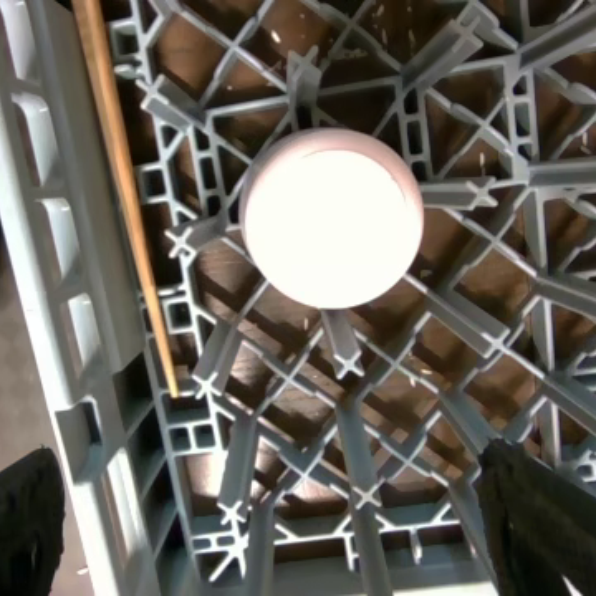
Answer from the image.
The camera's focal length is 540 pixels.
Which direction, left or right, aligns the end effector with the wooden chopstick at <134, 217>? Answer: Left
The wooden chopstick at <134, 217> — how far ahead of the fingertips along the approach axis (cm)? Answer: 17.3 centimetres
